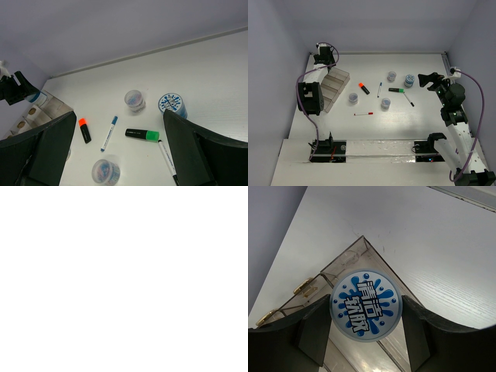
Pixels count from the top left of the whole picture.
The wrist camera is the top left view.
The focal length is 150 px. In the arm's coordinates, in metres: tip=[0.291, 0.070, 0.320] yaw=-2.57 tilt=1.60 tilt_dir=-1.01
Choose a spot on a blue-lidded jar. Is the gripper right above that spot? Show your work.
Blue-lidded jar: at (173, 104)
Going straight down, the gripper lands at: (181, 180)
Offset right in the picture ~ 0.029 m (measured parallel to the ground, though from here the point appears left of the landing spot)
Offset up in the picture ~ 0.151 m
Picture right, in the arm's axes = (cos(yaw), sin(yaw)) = (cos(-2.57), sin(-2.57)) = (-0.841, -0.541)
Picture up, in the arm's axes = (-sin(yaw), cos(yaw)) = (0.541, -0.841)
Move = offset right * picture right + offset up * picture up = 0.029 * (-0.841, -0.541) + 0.151 * (0.541, -0.841) = (0.057, -0.143) m
Target = tip + move = (0.291, 0.070) + (0.057, -0.143) = (0.348, -0.073) m
Length of the move = sqrt(0.057**2 + (-0.143)**2) = 0.154 m
Lined up (within 0.02 m)? 0.154 >= 0.02, so no
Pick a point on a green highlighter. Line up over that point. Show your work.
Green highlighter: at (141, 134)
Going straight down, the gripper lands at: (181, 180)
Offset right in the picture ~ -0.080 m
Offset up in the picture ~ 0.120 m
Picture right, in the arm's axes = (cos(yaw), sin(yaw)) = (cos(-2.57), sin(-2.57)) = (-0.841, -0.541)
Picture up, in the arm's axes = (-sin(yaw), cos(yaw)) = (0.541, -0.841)
Move = offset right * picture right + offset up * picture up = -0.080 * (-0.841, -0.541) + 0.120 * (0.541, -0.841) = (0.132, -0.058) m
Target = tip + move = (0.291, 0.070) + (0.132, -0.058) = (0.423, 0.012) m
Length of the move = sqrt(0.132**2 + (-0.058)**2) = 0.144 m
Lined up before the move (within 0.02 m)? 0.144 >= 0.02, so no
